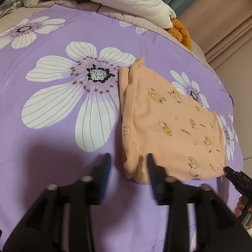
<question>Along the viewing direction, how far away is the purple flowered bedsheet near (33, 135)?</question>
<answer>Looks like 4.1 in.</answer>
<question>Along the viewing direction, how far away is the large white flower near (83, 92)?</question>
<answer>Looks like 6.3 in.</answer>
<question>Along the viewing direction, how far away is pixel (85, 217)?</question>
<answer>Looks like 1.8 in.</answer>
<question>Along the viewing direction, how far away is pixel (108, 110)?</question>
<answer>Looks like 6.6 in.</answer>
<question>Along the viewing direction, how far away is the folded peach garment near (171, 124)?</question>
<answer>Looks like 7.8 in.</answer>
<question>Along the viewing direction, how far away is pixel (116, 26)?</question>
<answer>Looks like 13.2 in.</answer>
